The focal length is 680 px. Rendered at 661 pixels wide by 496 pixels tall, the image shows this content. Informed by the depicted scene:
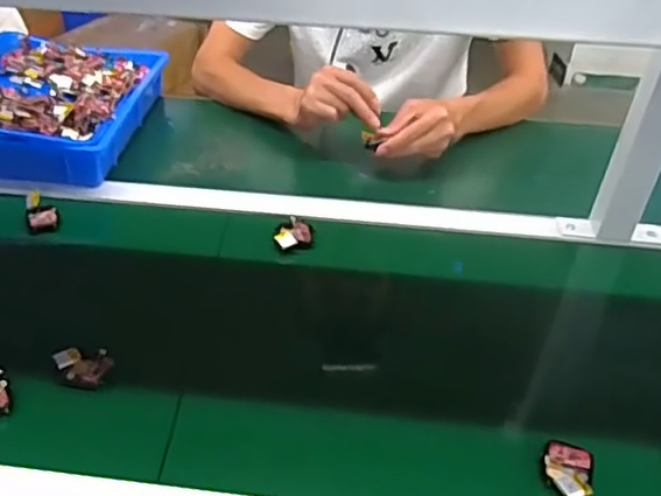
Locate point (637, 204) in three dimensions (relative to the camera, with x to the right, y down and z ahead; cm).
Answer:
(33.7, -4.8, 80.0)

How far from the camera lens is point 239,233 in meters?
0.765

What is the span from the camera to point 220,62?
1033 mm

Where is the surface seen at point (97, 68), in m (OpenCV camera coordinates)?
(-0.348, -0.268, 0.987)

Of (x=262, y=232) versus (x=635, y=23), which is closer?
(x=635, y=23)

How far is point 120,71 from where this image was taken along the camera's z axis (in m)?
0.994

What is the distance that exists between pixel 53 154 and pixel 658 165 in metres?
0.680

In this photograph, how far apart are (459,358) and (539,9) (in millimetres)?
925

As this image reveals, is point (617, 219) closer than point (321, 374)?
Yes

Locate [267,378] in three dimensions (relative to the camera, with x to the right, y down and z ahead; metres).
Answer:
(-0.104, 0.213, 1.106)

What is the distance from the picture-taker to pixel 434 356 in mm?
1178

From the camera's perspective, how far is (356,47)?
3.637 feet

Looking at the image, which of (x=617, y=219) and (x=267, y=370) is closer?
(x=617, y=219)

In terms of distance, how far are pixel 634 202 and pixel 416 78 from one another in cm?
43.8

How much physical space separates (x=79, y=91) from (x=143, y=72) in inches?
3.91

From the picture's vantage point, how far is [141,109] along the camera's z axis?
0.962m

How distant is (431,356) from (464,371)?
6.1 centimetres

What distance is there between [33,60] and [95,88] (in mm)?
102

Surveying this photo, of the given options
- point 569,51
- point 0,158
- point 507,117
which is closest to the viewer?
point 0,158

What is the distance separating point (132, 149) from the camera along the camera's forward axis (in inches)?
36.75

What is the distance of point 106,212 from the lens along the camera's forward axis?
30.38 inches

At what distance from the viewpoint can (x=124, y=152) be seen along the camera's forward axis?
3.010 ft

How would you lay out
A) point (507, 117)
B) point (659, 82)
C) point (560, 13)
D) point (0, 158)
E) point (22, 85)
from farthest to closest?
point (507, 117)
point (22, 85)
point (0, 158)
point (659, 82)
point (560, 13)
